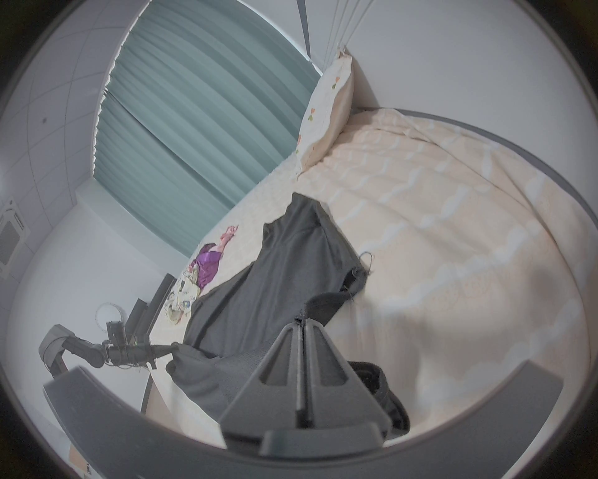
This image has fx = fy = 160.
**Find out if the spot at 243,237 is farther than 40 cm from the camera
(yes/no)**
Yes.

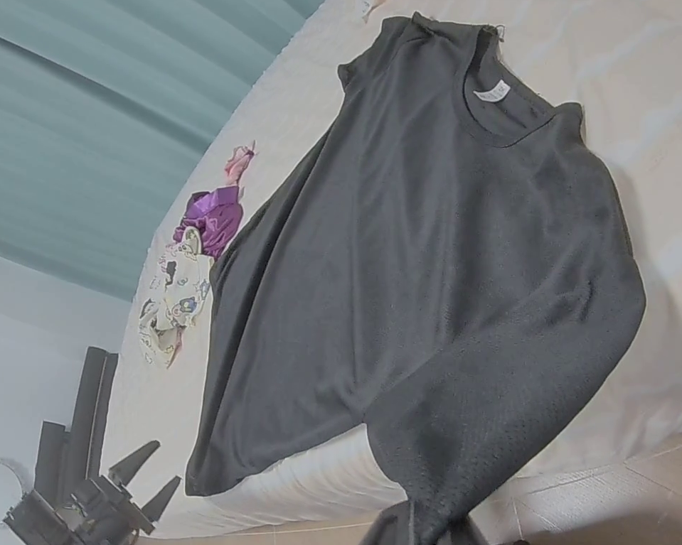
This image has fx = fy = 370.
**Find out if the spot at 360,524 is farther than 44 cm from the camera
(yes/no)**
Yes.

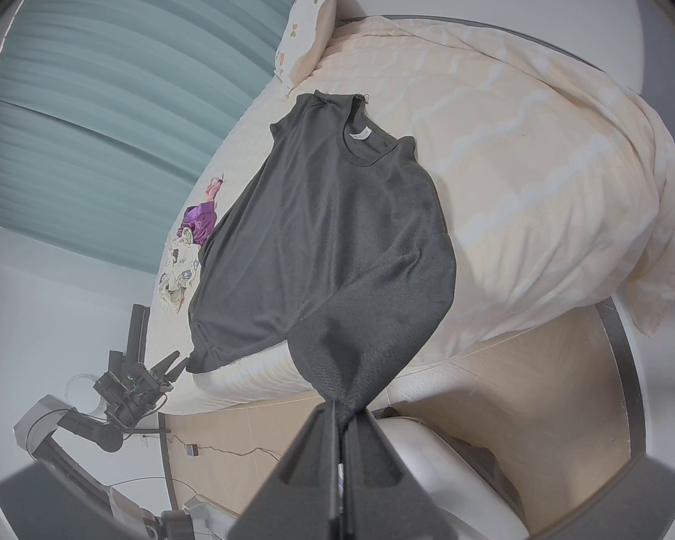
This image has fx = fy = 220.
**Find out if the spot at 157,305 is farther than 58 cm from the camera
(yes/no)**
Yes.

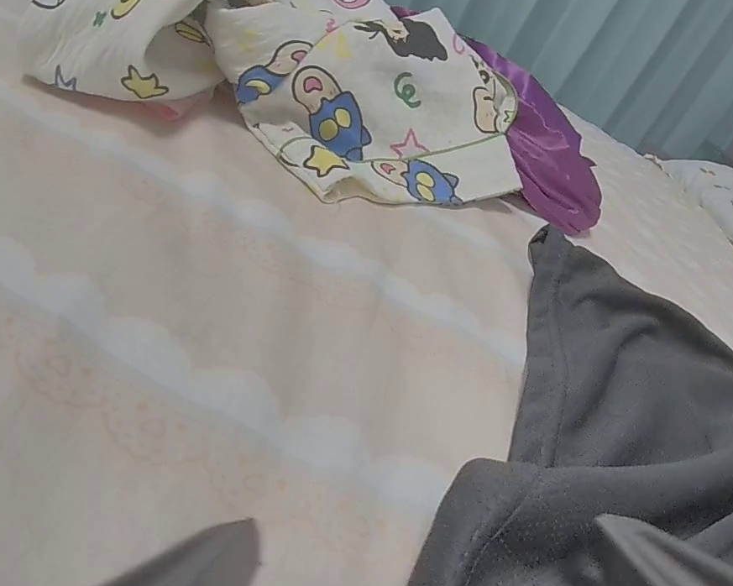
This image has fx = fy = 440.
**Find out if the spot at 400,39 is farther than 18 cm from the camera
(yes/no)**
Yes.

